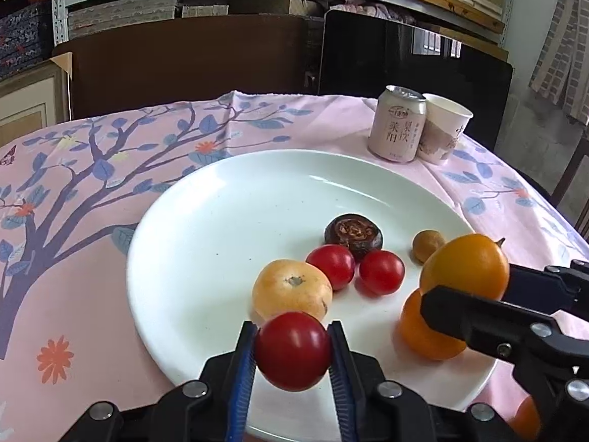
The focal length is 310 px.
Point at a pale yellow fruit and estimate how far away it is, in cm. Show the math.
Location: (291, 288)
Edges: (251, 294), (331, 287)
Span in pixels = sqrt((331 - 251)^2 + (294 - 287)^2) = 80 px
Physical span: about 4.4 cm
Distance from the camera = focal length * physical span / span in pixels = 310 * 4.4 / 80 = 17.1 cm
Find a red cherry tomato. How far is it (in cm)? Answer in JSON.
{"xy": [293, 351], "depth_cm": 10.3}
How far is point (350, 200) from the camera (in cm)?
28.1
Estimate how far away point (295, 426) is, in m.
0.118
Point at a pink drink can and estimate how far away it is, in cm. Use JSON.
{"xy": [397, 130], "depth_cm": 34.0}
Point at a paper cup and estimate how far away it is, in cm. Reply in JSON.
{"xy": [444, 135], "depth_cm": 34.7}
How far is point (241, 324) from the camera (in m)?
0.179
